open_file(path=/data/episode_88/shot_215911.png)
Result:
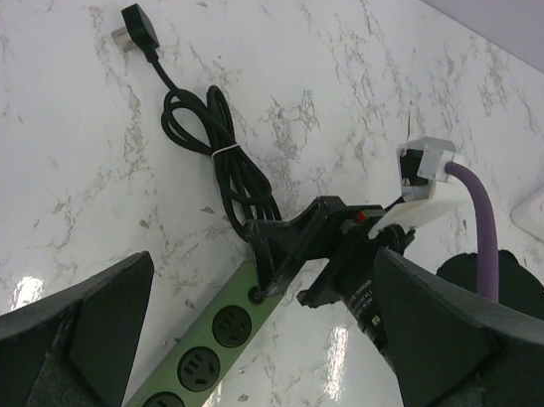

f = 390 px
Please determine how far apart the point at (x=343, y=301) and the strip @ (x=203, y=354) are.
About 132 mm.

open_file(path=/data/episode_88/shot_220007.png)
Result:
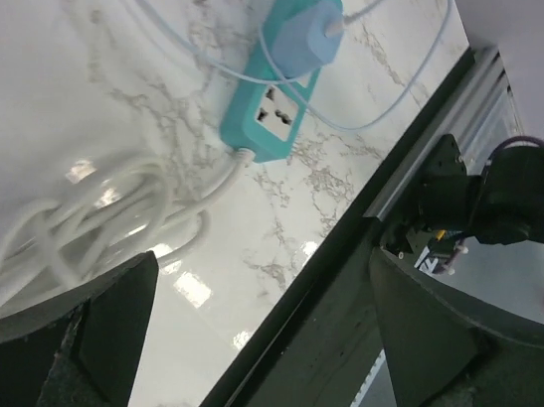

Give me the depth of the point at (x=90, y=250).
About 240 mm.

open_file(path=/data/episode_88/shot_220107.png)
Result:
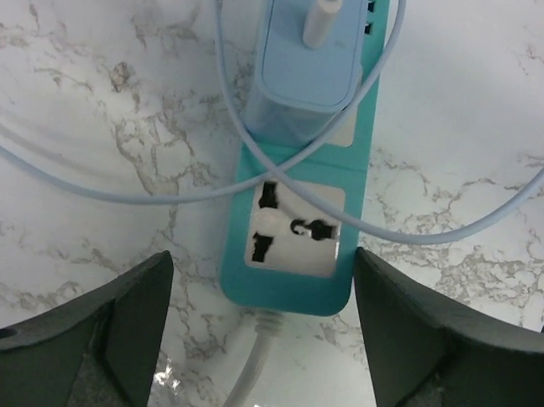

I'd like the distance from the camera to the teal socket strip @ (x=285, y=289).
About 139 mm.

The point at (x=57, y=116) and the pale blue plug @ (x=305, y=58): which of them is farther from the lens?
The point at (x=57, y=116).

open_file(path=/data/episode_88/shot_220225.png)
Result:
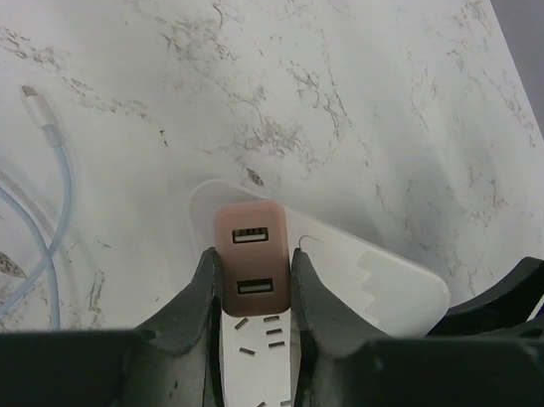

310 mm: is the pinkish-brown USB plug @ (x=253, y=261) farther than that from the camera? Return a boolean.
False

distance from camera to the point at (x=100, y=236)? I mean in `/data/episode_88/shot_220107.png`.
About 160 mm.

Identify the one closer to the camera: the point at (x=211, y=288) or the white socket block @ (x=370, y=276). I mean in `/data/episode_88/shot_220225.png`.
The point at (x=211, y=288).

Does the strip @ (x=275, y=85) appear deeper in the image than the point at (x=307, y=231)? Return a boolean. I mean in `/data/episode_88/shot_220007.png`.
False

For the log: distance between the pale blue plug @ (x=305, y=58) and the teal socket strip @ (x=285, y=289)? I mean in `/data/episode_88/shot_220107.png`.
About 78 mm.

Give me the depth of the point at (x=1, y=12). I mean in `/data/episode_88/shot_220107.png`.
About 162 mm.

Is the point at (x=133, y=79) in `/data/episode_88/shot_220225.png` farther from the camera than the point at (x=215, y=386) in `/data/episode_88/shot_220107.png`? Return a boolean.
True

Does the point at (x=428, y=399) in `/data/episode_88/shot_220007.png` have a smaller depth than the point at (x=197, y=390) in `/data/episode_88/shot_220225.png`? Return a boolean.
False

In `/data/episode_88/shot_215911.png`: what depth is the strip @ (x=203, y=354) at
About 328 mm.

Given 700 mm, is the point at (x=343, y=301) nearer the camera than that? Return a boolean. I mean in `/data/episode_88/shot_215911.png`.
True

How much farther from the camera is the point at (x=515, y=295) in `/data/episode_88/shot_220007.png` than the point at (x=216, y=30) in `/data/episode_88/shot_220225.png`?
427 mm.

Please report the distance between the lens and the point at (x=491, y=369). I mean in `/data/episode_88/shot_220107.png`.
About 59 mm.

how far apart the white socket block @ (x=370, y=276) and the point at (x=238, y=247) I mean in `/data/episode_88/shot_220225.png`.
About 86 mm.

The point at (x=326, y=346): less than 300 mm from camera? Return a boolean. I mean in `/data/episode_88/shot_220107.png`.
True

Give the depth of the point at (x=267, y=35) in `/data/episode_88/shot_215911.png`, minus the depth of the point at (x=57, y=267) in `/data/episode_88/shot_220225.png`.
280 mm.

